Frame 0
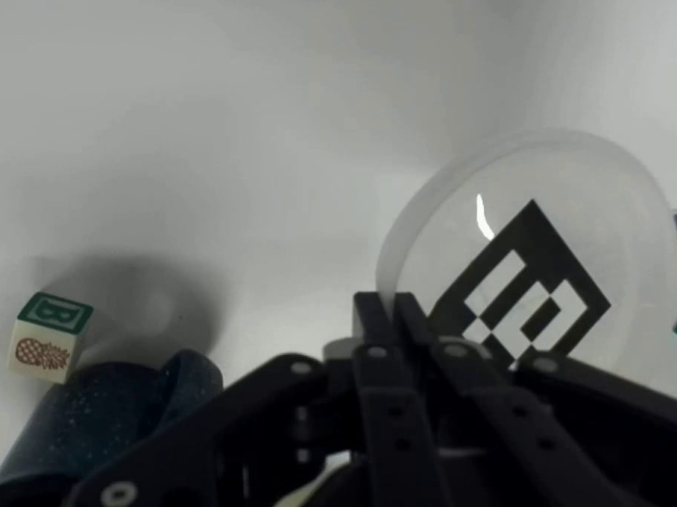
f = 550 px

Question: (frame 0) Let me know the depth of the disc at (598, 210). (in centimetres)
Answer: About 19.3 centimeters.

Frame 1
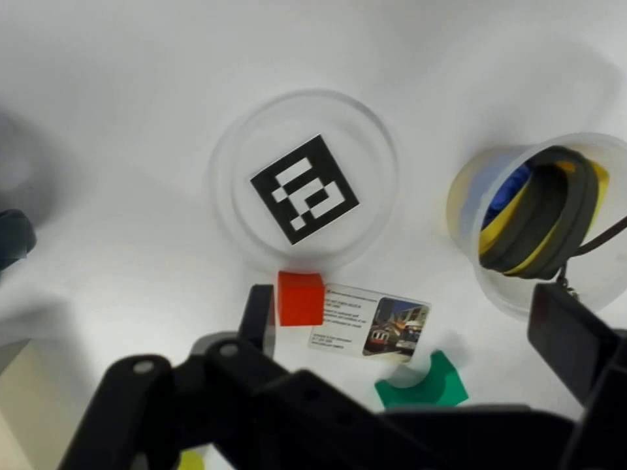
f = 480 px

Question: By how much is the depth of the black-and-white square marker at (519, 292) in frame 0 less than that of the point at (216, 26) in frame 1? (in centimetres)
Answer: 9.6 centimeters.

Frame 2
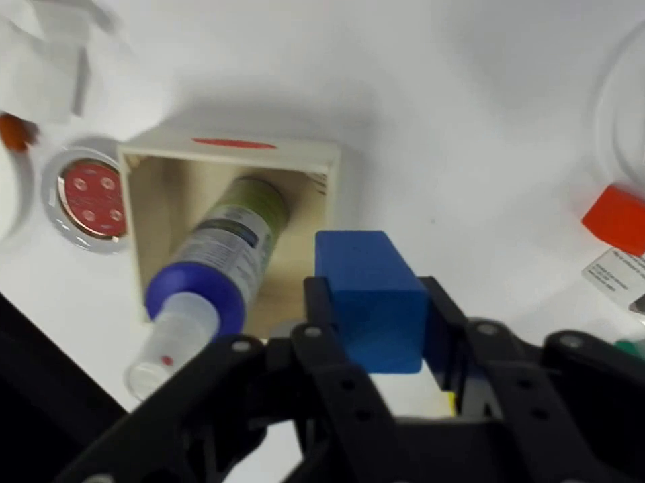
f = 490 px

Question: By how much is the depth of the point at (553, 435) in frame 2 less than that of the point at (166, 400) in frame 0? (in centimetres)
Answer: 15.8 centimeters.

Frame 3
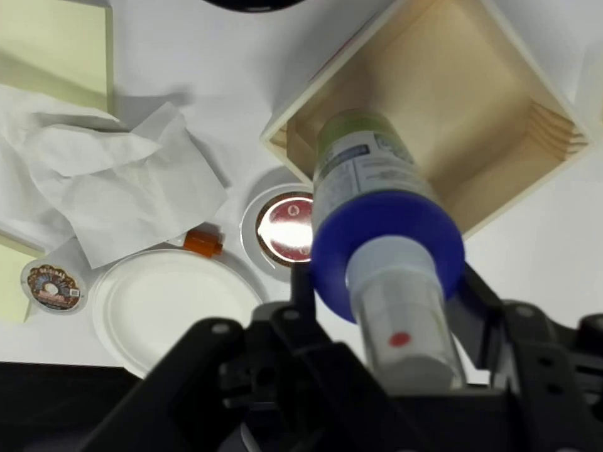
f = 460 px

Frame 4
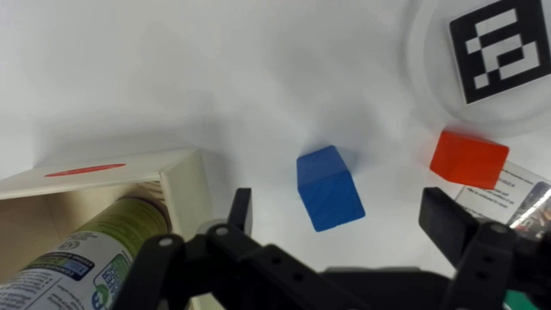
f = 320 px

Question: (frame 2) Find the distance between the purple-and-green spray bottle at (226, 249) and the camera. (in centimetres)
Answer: About 26.1 centimeters.

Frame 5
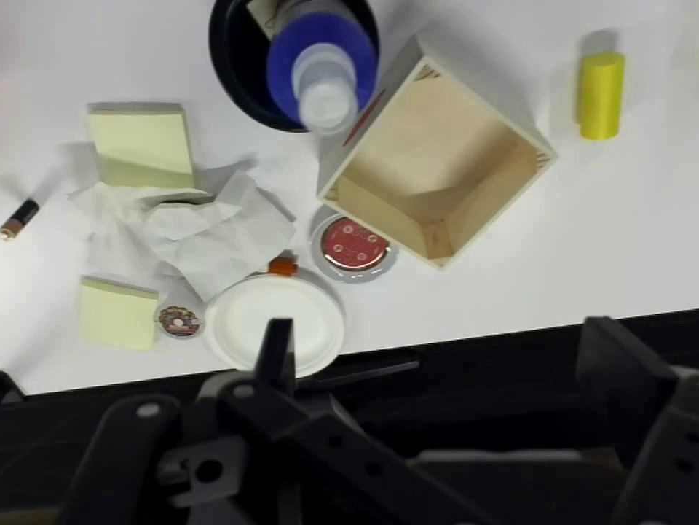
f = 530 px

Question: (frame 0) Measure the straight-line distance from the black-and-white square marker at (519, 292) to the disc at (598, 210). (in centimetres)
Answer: About 3.8 centimeters.

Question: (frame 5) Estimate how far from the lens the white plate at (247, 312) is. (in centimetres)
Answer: About 57.6 centimeters.

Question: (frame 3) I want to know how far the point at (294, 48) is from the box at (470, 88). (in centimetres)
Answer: About 11.8 centimeters.

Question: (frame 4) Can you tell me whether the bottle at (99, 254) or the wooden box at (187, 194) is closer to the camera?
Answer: The bottle.

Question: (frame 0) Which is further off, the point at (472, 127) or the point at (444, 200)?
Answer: The point at (472, 127).

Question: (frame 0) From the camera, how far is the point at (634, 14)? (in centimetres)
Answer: About 26.1 centimeters.

